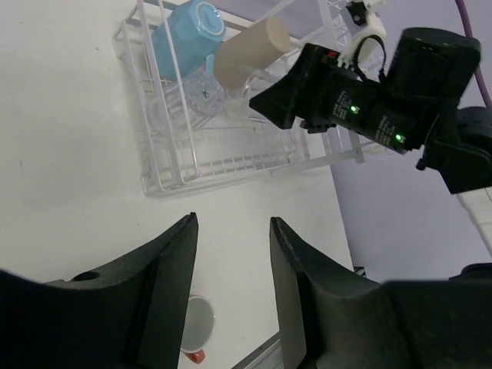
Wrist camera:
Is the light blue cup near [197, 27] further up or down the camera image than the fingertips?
Up
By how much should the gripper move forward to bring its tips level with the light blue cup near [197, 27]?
0.325 meters
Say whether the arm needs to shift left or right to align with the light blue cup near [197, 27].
Left
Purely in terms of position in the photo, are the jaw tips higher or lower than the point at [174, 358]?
Higher
